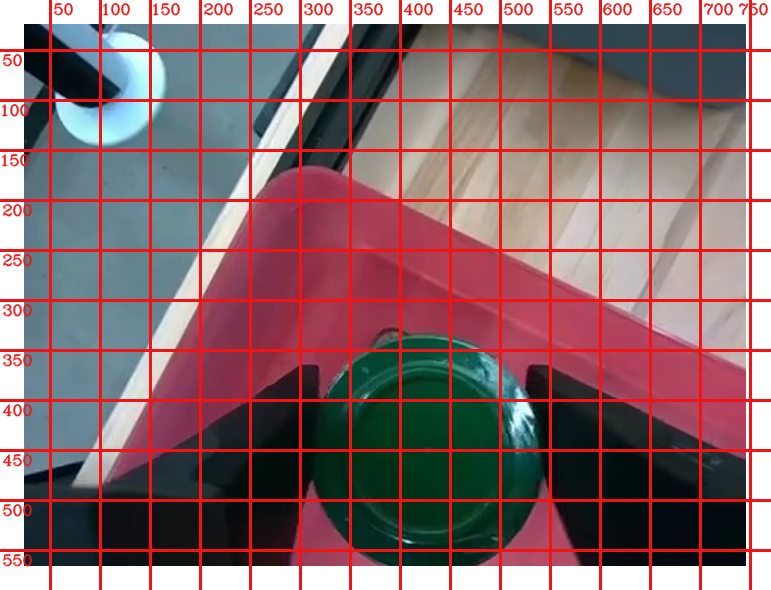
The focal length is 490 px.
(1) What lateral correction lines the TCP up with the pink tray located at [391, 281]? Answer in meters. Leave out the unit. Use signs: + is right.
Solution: -0.006
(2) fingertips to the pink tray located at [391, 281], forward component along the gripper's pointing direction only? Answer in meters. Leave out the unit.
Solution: 0.104
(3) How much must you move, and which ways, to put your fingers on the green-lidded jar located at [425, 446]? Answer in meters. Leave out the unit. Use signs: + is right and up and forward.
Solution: -0.002, -0.001, -0.021
